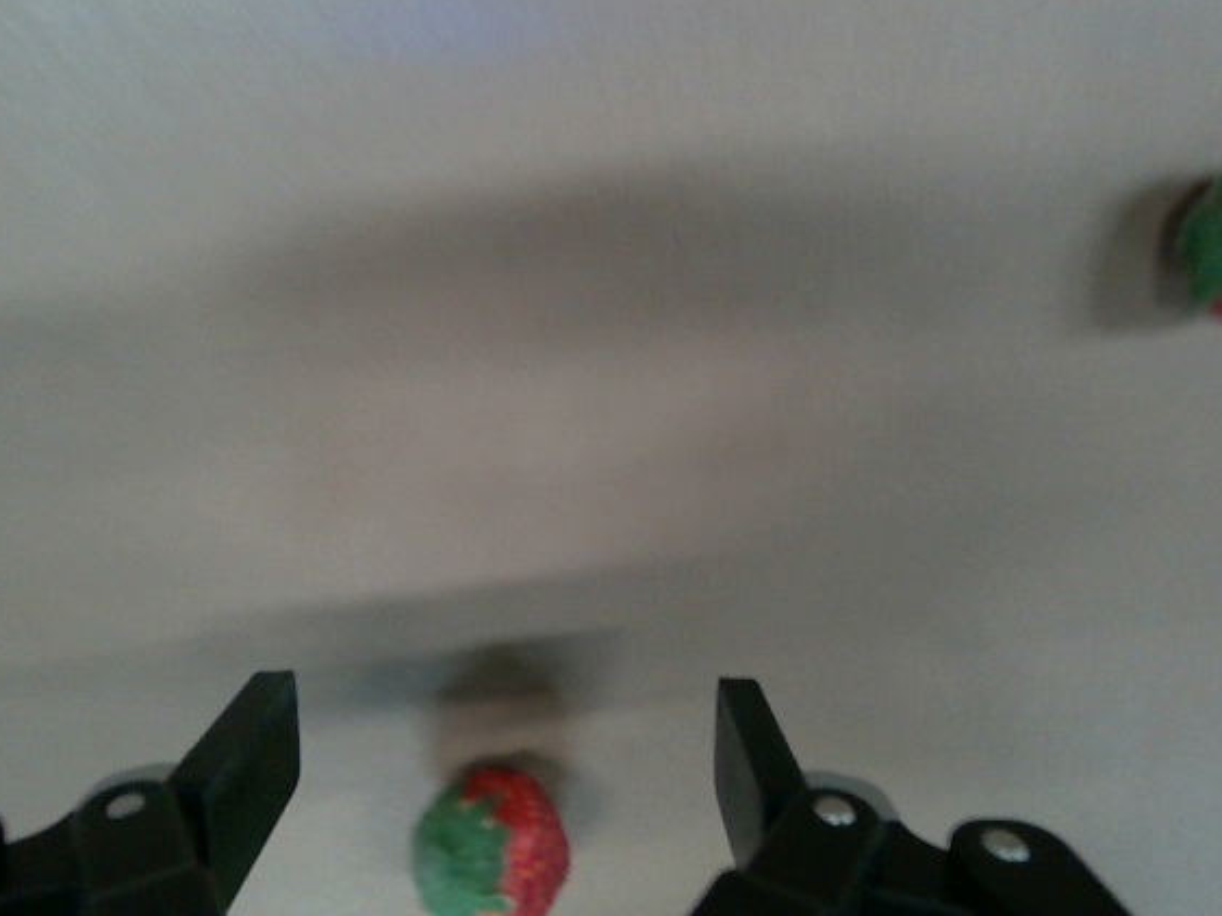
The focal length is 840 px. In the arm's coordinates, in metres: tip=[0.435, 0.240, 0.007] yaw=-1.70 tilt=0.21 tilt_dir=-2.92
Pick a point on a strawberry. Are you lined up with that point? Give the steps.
Strawberry: pixel (493, 843)
Spot straight below the gripper: (510, 660)
Offset right in the picture ≈ -0.004 m
Offset up in the picture ≈ -0.029 m
Picture right, in the arm's axes = (cos(yaw), sin(yaw)) = (cos(-1.70), sin(-1.70)) = (-0.129, -0.992)
Picture up, in the arm's axes = (-sin(yaw), cos(yaw)) = (0.992, -0.129)
Move = offset right × picture right + offset up × picture up = -0.004 × (-0.129, -0.992) + (-0.029) × (0.992, -0.129) = (-0.028, 0.008) m
New position = tip + move = (0.435, 0.240) + (-0.028, 0.008) = (0.407, 0.248) m
Distance to move = √((-0.028)² + 0.008²) = 0.029 m
Lined up (within 0.02 m)? 0.029 ≥ 0.02, so no
